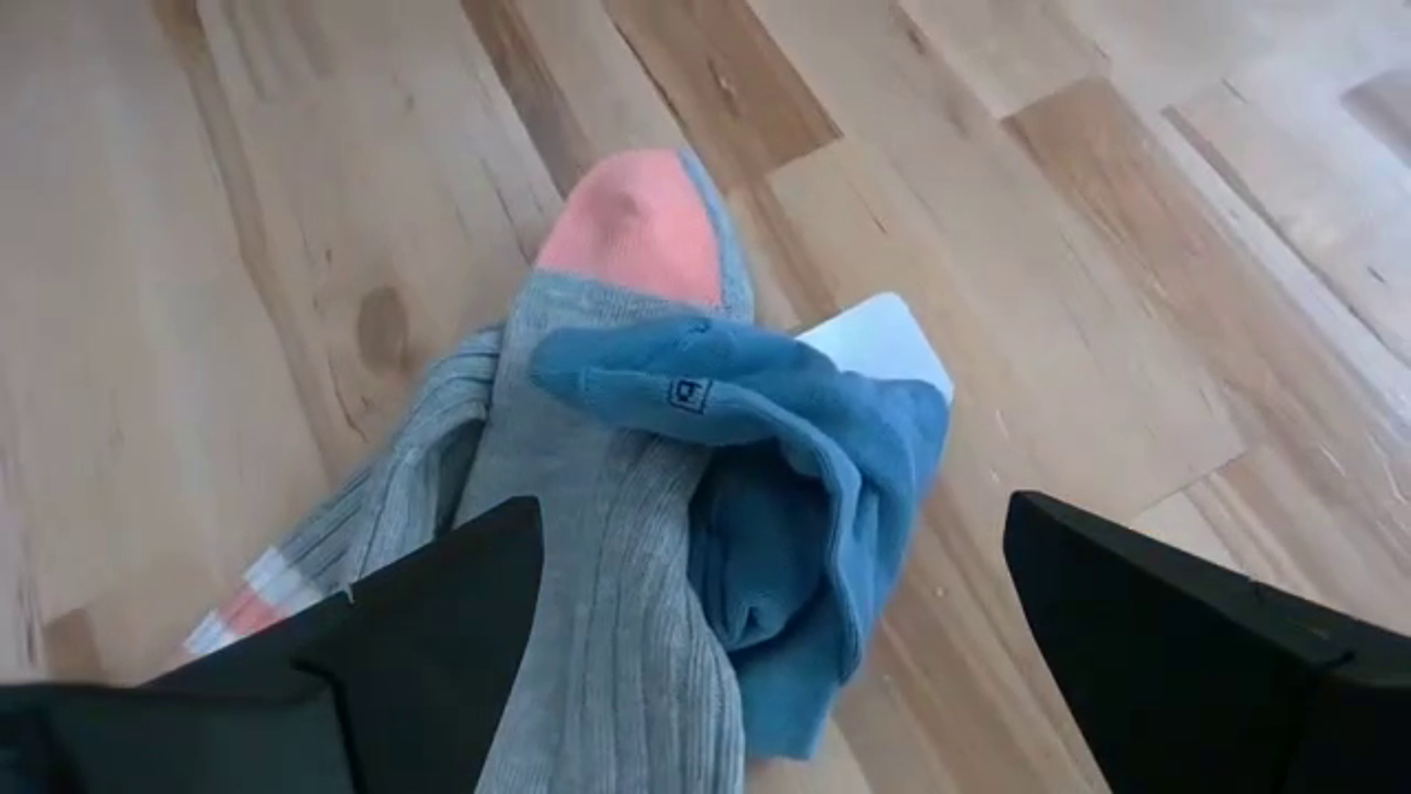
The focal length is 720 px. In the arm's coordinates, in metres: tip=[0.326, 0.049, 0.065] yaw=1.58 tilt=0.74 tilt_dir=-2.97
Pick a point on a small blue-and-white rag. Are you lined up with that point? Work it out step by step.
Small blue-and-white rag: at (774, 492)
Going straight down, the gripper lands at: (801, 562)
Gap right in the image ≈ -0.005 m
Gap up in the image ≈ 0.014 m
Image right, in the arm's axes = (cos(yaw), sin(yaw)) = (cos(1.58), sin(1.58)) = (-0.009, 1.000)
Image up, in the arm's axes = (-sin(yaw), cos(yaw)) = (-1.000, -0.009)
Move = gap right × image right + gap up × image up = -0.005 × (-0.009, 1.000) + 0.014 × (-1.000, -0.009) = (-0.014, -0.005) m
Goal = tip + move = (0.326, 0.049) + (-0.014, -0.005) = (0.312, 0.044) m
Distance to move = √((-0.014)² + (-0.005)²) = 0.015 m
Lined up (within 0.02 m)? 0.015 < 0.02, so yes
